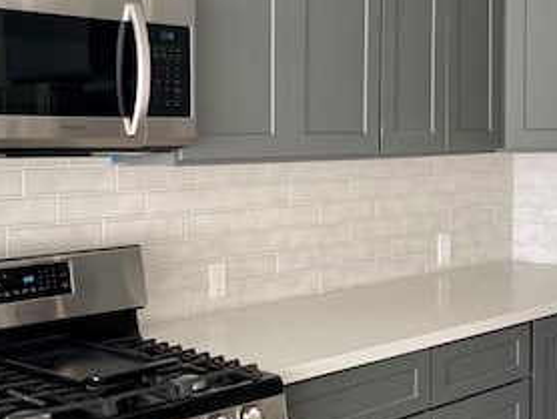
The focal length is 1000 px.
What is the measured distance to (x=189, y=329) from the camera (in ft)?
9.52

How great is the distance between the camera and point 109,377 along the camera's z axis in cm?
227

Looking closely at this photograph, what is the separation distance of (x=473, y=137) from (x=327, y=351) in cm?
134

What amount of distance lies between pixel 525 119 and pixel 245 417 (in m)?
1.99

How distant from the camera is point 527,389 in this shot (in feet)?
11.1

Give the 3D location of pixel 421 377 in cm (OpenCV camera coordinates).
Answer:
(41, 48, 293)

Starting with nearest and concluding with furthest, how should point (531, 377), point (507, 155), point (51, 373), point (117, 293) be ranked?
point (51, 373), point (117, 293), point (531, 377), point (507, 155)

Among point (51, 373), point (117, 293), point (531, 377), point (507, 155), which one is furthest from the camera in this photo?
point (507, 155)

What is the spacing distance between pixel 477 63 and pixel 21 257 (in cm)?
188

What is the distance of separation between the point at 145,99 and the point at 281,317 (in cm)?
95

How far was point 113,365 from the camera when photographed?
2.40 metres

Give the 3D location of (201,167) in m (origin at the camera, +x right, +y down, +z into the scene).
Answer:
(-0.24, -0.13, 3.08)

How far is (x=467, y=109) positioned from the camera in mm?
3641

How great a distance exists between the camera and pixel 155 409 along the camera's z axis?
6.89 feet

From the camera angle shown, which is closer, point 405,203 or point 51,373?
point 51,373

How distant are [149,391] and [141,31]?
2.82 feet

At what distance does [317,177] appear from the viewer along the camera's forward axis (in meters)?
3.49

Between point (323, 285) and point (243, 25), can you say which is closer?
point (243, 25)

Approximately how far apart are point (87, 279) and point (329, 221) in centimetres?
112

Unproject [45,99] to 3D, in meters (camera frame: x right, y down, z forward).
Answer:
(-0.53, -0.25, 2.26)

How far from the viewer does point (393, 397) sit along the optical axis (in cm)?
283

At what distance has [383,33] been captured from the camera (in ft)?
10.7

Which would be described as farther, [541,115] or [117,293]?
[541,115]
